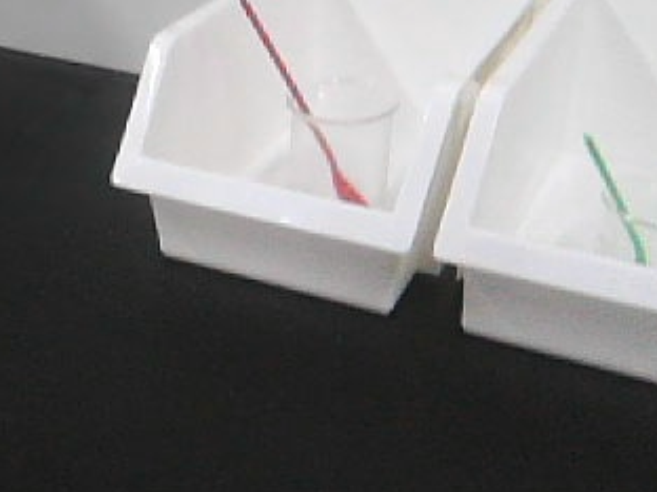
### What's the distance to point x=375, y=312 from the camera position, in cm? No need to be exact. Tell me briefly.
Point x=375, y=312 is at a depth of 52 centimetres.

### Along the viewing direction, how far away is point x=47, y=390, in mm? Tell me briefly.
The estimated depth of point x=47, y=390 from the camera is 454 millimetres.

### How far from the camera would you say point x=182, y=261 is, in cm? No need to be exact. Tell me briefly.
From the viewpoint of this photo, point x=182, y=261 is 55 centimetres away.

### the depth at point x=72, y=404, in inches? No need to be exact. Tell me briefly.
Point x=72, y=404 is at a depth of 18 inches.

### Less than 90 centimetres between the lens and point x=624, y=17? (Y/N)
Y

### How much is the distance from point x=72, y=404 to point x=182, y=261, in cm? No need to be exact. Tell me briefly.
Point x=182, y=261 lies at a distance from point x=72, y=404 of about 12 centimetres.

